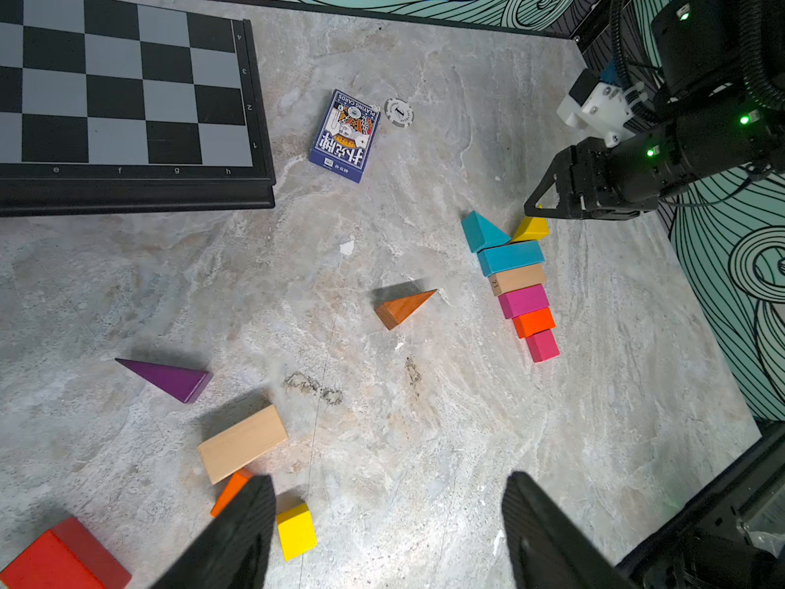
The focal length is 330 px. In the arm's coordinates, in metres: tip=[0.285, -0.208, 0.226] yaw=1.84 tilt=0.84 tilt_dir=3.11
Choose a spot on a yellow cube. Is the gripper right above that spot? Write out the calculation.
Yellow cube: pixel (296, 524)
Where the gripper would land: (307, 441)
Offset right in the image ≈ -0.006 m
Offset up in the image ≈ -0.053 m
Image right, in the arm's axes = (cos(yaw), sin(yaw)) = (cos(1.84), sin(1.84)) = (-0.266, 0.964)
Image up, in the arm's axes = (-sin(yaw), cos(yaw)) = (-0.964, -0.266)
Move = offset right * image right + offset up * image up = -0.006 * (-0.266, 0.964) + (-0.053) * (-0.964, -0.266) = (0.053, 0.008) m
New position = tip + move = (0.285, -0.208) + (0.053, 0.008) = (0.338, -0.200) m
Distance to move = sqrt(0.053^2 + 0.008^2) = 0.054 m
Lined up (within 0.02 m)? 0.054 >= 0.02, so no
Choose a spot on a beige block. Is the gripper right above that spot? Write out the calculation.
Beige block: pixel (257, 434)
Where the gripper would land: (307, 441)
Offset right in the image ≈ -0.041 m
Offset up in the image ≈ 0.007 m
Image right, in the arm's axes = (cos(yaw), sin(yaw)) = (cos(1.84), sin(1.84)) = (-0.266, 0.964)
Image up, in the arm's axes = (-sin(yaw), cos(yaw)) = (-0.964, -0.266)
Move = offset right * image right + offset up * image up = -0.041 * (-0.266, 0.964) + 0.007 * (-0.964, -0.266) = (0.004, -0.041) m
New position = tip + move = (0.285, -0.208) + (0.004, -0.041) = (0.289, -0.249) m
Distance to move = sqrt(0.004^2 + (-0.041)^2) = 0.041 m
Lined up (within 0.02 m)? 0.041 >= 0.02, so no
